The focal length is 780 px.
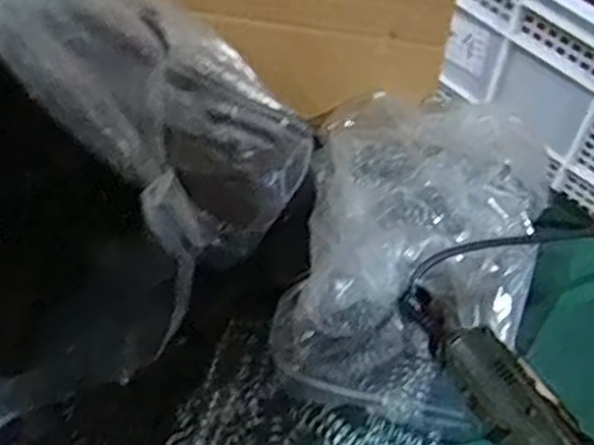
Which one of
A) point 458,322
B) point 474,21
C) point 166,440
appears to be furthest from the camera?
point 474,21

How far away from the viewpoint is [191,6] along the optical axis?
515 millimetres

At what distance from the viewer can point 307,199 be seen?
53.2cm

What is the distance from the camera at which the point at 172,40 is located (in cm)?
48.9

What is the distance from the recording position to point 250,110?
501 mm

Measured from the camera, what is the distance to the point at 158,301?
514mm

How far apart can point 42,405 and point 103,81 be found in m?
0.205

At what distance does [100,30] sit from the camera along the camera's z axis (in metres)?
0.476

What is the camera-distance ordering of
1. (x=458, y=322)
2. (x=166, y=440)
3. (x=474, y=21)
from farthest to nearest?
(x=474, y=21)
(x=458, y=322)
(x=166, y=440)

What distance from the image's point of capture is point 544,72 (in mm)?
1022

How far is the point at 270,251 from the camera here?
533 millimetres

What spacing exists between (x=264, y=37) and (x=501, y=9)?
580mm

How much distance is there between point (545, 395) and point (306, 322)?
0.154 meters

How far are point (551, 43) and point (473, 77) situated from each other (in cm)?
14.1

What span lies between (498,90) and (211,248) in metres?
0.742

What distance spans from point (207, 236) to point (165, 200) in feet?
0.114

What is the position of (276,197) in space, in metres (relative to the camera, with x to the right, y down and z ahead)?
(-0.013, -0.015, 0.484)

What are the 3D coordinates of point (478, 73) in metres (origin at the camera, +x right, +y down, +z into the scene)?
(0.254, -0.209, 1.099)

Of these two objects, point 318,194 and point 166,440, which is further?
point 318,194

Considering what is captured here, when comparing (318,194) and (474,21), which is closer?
(318,194)

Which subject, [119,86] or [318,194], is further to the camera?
[318,194]

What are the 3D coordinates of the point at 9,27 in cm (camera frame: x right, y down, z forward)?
(-16.9, -11.5, 45.9)

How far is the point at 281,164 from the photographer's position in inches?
19.28
